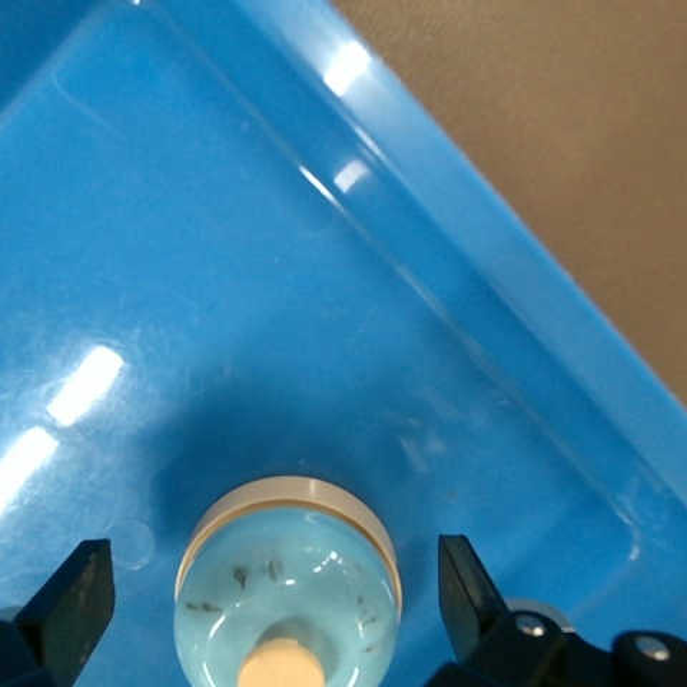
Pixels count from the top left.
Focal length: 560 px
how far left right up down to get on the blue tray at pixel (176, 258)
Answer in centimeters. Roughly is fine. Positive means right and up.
[-3, 8]
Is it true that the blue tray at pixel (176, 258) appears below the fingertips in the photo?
no
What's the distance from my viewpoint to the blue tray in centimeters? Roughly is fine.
15
